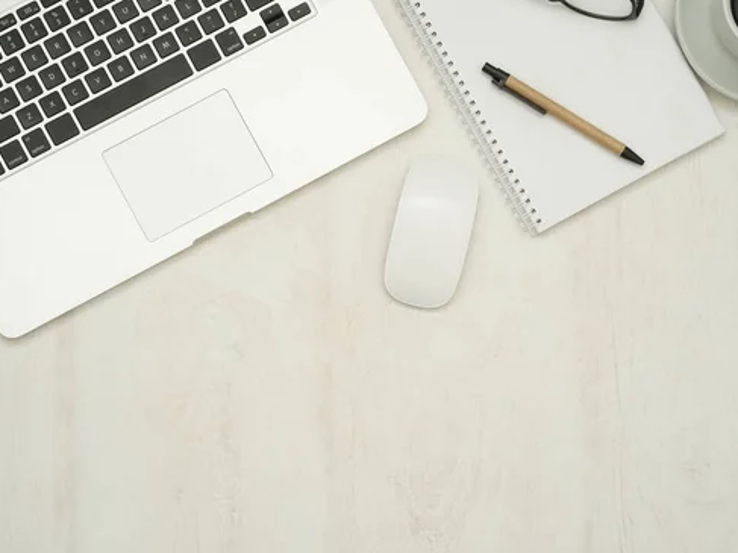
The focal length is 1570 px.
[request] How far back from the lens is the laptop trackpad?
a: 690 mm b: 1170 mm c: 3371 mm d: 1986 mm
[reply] b
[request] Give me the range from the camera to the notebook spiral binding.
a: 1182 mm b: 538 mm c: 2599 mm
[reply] a
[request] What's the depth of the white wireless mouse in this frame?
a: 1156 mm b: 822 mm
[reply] a
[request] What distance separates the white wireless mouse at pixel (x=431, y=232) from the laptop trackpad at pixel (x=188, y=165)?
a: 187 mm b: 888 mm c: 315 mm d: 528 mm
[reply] a
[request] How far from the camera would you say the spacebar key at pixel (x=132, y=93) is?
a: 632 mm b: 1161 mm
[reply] b
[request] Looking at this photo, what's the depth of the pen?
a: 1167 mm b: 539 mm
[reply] a
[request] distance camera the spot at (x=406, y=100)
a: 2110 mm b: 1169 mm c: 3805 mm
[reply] b
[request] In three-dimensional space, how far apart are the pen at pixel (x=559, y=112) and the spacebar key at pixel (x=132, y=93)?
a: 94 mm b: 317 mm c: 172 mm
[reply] b
